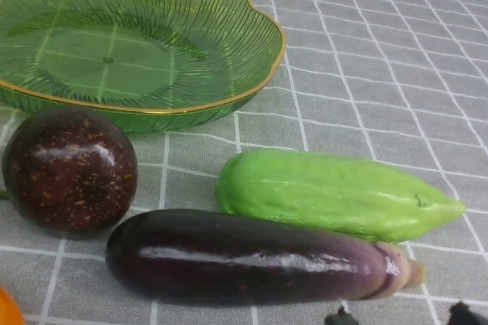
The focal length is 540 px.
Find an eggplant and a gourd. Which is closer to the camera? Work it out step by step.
Eggplant: at (240, 258), depth ≈ 24.0 cm
Gourd: at (329, 193), depth ≈ 27.2 cm
Compare the depths: 24.0 < 27.2
Closer to the camera: eggplant
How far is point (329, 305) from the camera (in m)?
0.27
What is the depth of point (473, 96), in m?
0.46
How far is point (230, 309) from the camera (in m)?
0.26
